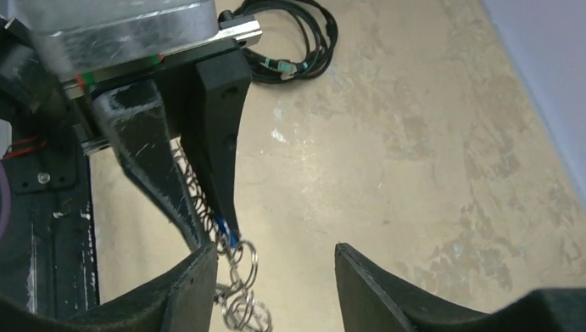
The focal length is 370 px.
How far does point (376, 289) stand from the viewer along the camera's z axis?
8.3 cm

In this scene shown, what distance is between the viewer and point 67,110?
461 millimetres

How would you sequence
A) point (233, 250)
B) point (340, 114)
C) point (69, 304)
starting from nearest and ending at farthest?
point (233, 250) → point (69, 304) → point (340, 114)

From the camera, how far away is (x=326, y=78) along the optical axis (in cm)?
57.7

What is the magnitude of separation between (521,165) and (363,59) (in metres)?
0.305

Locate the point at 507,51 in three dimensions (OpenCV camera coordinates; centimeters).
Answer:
(39.2, -21.0, 68.2)

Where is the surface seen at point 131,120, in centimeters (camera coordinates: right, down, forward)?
(-5.8, -1.6, 12.9)

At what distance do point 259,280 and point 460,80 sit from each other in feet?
1.540

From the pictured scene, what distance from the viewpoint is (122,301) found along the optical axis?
0.240 feet

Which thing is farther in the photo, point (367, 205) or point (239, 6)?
point (239, 6)

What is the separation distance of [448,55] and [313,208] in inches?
14.95

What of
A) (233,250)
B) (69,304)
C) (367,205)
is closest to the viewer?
(233,250)

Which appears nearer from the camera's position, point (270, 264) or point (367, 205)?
point (270, 264)

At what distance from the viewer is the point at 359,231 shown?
49.8cm

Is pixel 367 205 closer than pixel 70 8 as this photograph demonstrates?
No

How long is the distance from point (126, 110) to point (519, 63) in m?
0.740

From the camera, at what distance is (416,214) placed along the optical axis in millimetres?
524

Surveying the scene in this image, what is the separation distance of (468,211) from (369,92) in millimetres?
230

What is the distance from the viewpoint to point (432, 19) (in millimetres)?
673

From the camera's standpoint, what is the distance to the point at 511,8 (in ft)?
2.258

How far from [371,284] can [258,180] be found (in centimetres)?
41.4

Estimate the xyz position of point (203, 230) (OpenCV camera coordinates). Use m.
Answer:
(-0.047, 0.034, 0.194)

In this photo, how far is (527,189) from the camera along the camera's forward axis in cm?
57.9
